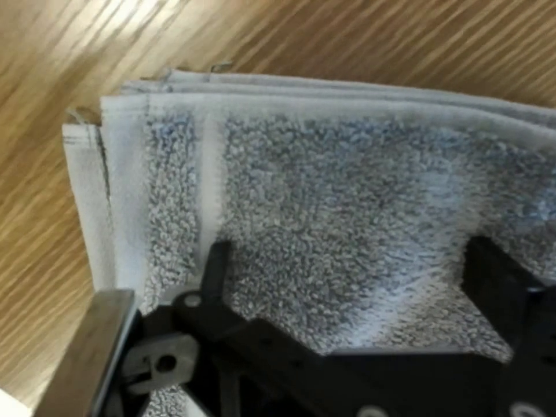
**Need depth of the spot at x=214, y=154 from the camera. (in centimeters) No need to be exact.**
15 cm

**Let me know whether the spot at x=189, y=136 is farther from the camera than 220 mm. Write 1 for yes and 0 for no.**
0

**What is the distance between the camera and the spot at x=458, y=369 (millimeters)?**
90 mm

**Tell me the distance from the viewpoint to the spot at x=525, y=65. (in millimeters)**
146 mm

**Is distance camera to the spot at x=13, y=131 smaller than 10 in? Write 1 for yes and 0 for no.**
1

